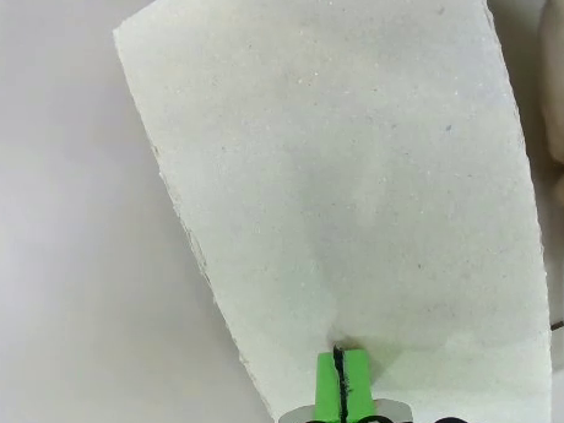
What's the depth of the point at column 375, row 320 in this frame?
around 139mm
Is the point at column 527, row 0 nearer the camera than the point at column 47, row 389, or is it the reverse?
the point at column 527, row 0
the point at column 68, row 222 vs the point at column 310, row 359, which is further away
the point at column 68, row 222
From this vantage point, how far off is the point at column 124, row 108?
around 217mm
